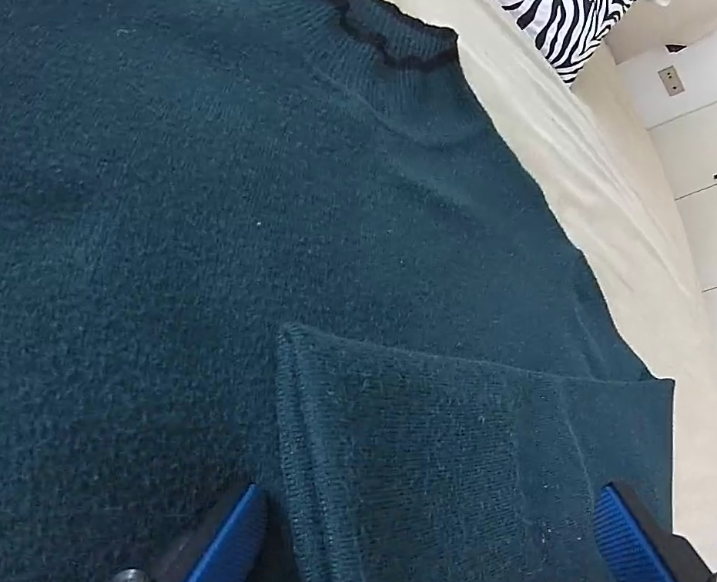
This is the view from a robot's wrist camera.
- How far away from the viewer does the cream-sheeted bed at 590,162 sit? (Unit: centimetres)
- 50.3 centimetres.
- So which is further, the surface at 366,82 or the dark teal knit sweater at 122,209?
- The surface at 366,82.
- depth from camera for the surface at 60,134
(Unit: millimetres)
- 114 millimetres.
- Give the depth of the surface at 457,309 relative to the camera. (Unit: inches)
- 8.3 inches.
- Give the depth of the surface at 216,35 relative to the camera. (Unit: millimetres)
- 168 millimetres.
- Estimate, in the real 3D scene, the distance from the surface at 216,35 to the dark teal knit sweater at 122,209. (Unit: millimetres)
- 93 millimetres.
